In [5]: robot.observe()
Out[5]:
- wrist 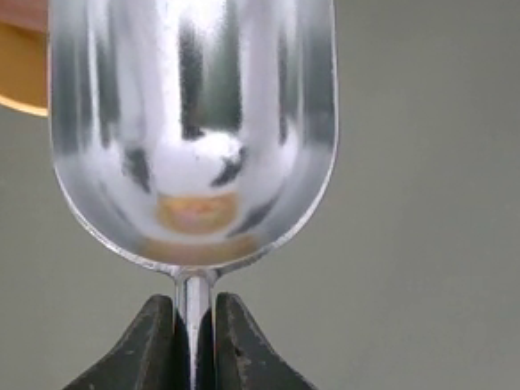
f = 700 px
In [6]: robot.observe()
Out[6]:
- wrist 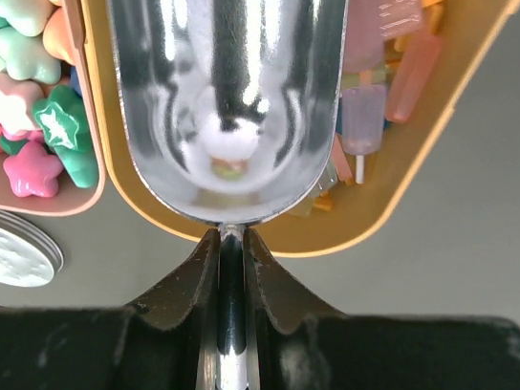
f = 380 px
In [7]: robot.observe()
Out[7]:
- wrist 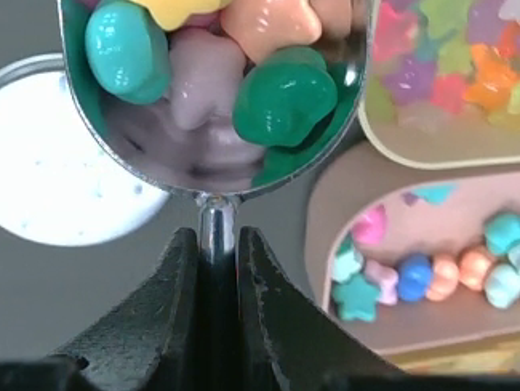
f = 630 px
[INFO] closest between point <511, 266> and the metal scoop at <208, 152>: the metal scoop at <208, 152>
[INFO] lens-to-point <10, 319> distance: 11.8 in
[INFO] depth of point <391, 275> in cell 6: 9.4 in
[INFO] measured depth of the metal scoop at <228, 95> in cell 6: 3.8 in
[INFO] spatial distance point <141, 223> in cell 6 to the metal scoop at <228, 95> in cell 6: 5.9 in
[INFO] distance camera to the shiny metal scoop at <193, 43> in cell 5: 4.3 in
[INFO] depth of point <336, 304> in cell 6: 10.7 in
